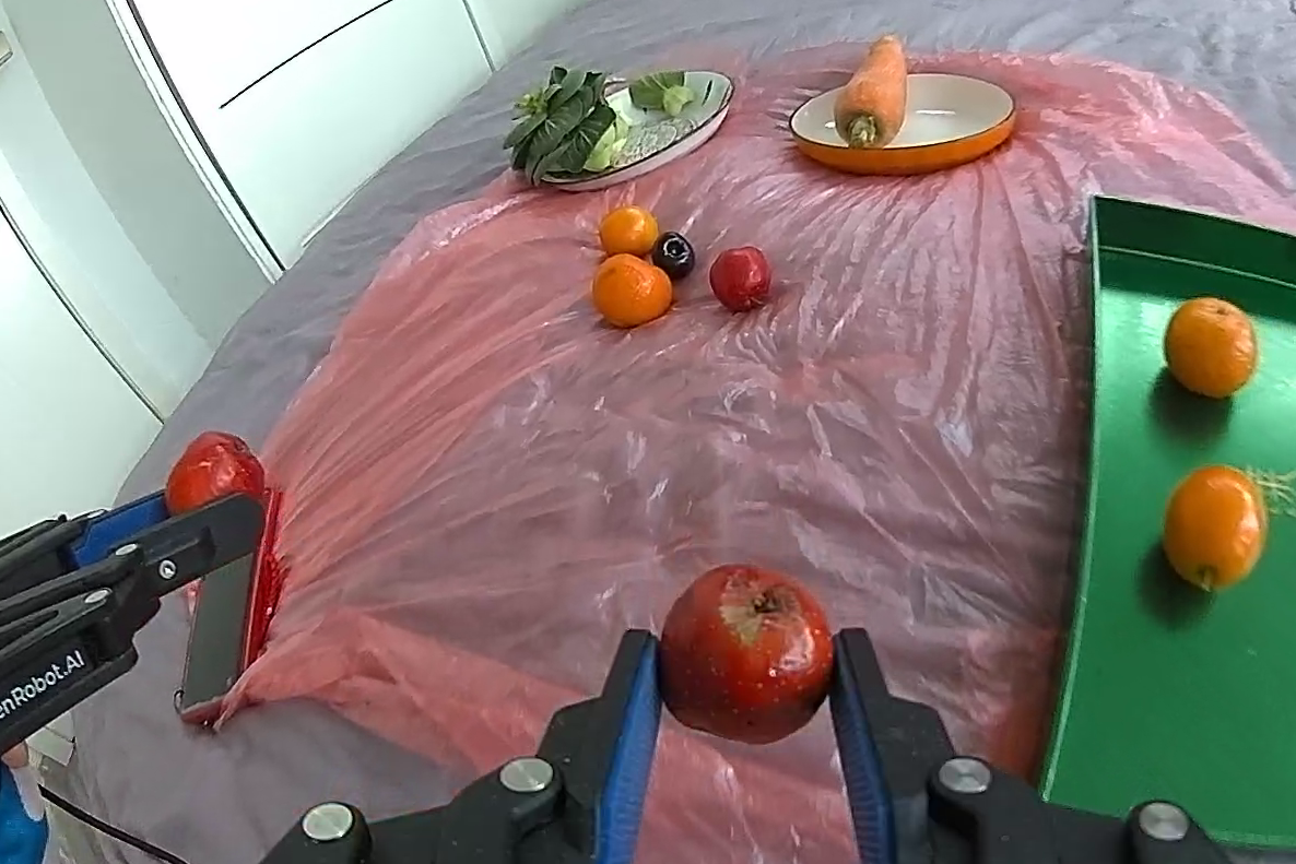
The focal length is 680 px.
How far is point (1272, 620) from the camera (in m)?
0.182
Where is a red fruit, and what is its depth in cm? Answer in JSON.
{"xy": [747, 655], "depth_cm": 10.5}
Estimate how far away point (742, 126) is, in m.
0.510
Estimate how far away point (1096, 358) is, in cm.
23.0
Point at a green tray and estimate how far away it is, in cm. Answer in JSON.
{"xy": [1251, 734], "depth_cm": 16.3}
